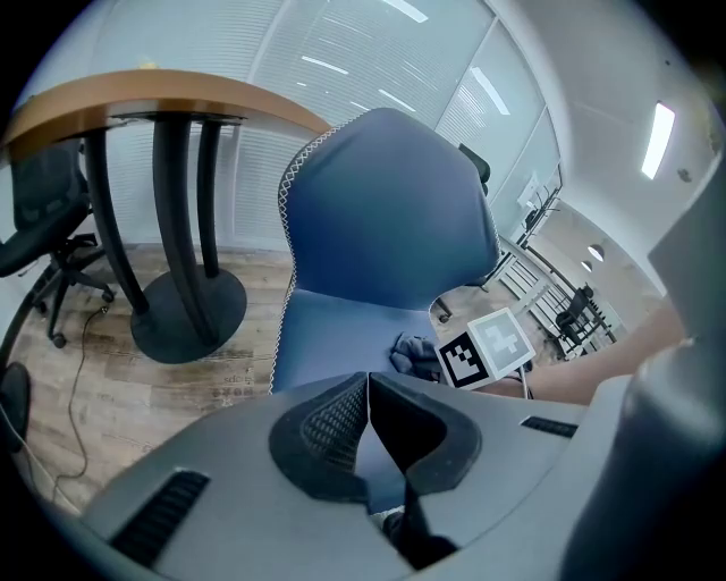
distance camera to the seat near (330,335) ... 30.6 centimetres
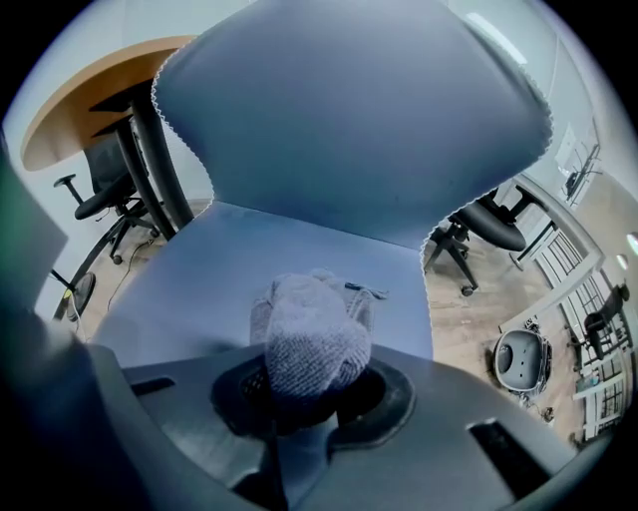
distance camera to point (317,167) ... 15.1 centimetres
